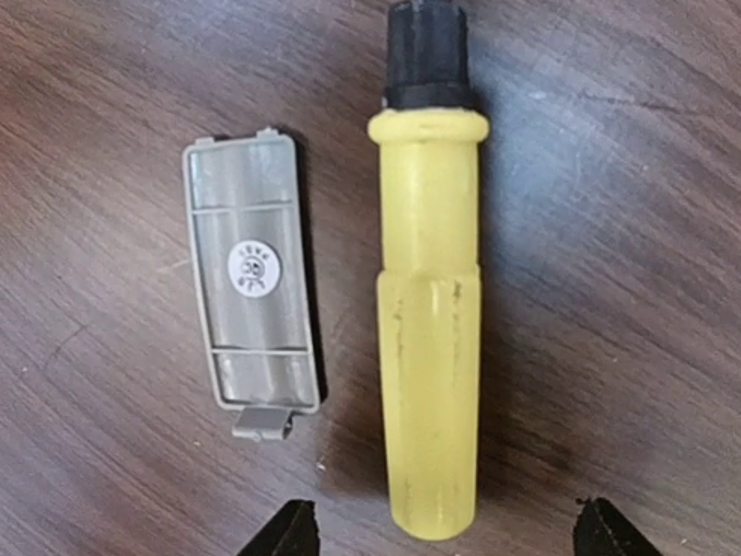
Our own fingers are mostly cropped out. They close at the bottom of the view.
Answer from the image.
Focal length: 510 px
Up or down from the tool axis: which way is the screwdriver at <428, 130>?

Up

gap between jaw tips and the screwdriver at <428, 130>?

About 8 cm

